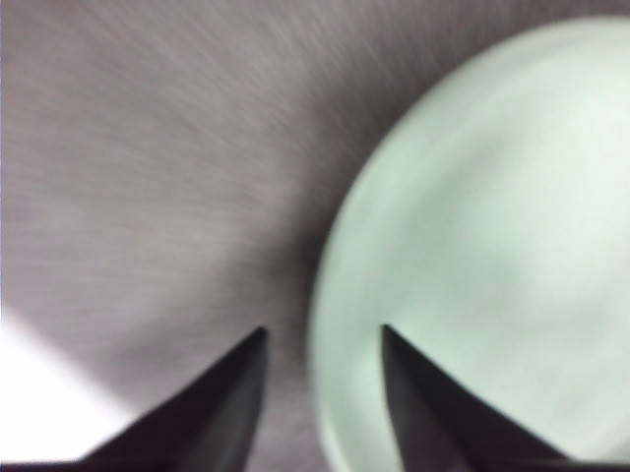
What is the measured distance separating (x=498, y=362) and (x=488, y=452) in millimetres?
115

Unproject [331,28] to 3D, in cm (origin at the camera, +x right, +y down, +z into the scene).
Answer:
(0.2, -6.6, 14.3)

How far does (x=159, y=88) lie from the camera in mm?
136

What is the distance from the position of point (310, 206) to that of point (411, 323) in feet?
0.183

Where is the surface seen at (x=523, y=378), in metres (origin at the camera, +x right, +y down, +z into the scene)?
(0.079, 0.057, 0.178)

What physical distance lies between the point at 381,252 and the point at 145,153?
8.2 cm

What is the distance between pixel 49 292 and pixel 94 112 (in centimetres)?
5.8

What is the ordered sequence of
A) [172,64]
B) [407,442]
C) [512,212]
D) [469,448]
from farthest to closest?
[512,212], [172,64], [407,442], [469,448]

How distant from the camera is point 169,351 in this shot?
151 mm

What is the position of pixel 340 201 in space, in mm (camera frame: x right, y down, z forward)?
(6, -12, 154)

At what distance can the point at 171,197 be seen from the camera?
0.469ft

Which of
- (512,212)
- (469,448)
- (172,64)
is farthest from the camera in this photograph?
(512,212)

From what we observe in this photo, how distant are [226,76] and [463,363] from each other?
0.133 metres

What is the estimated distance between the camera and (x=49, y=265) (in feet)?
0.456

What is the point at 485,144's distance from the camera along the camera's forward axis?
0.151 meters

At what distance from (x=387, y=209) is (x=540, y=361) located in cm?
9.5

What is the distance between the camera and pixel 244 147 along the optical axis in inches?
5.69

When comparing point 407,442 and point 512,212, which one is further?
point 512,212

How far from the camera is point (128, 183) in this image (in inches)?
5.49

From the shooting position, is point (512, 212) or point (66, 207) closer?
point (66, 207)

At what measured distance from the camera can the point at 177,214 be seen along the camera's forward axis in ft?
0.473

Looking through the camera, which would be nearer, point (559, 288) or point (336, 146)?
point (336, 146)

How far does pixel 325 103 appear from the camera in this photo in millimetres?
147
